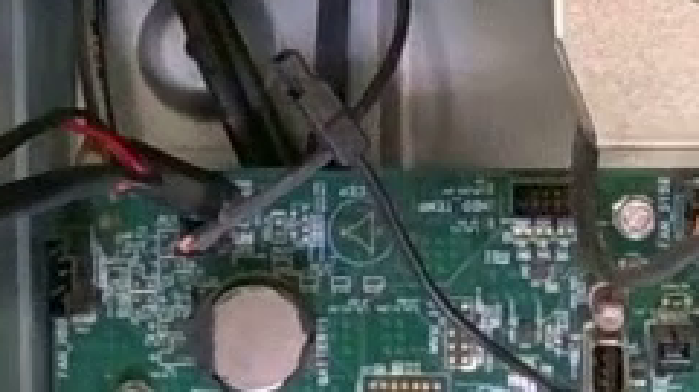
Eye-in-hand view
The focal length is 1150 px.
the coin battery at (259, 332) width, estimated - 2.3 centimeters
the coin battery at (259, 332) z distance from camera - 21.1 centimeters
